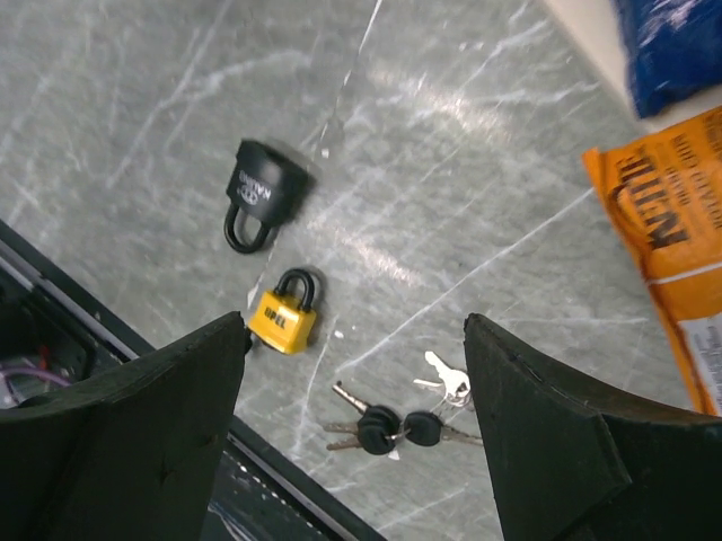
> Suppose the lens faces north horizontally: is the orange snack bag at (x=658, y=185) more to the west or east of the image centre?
East.
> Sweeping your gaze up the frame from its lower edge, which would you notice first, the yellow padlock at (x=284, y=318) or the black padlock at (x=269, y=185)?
The yellow padlock.
